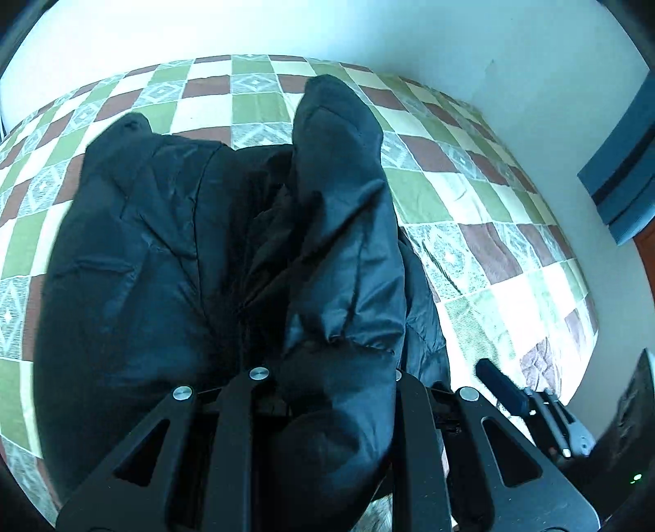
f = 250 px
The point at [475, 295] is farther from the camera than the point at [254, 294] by 14.4cm.
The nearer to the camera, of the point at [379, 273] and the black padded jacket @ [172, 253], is the point at [379, 273].
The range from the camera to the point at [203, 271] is 15.5cm.
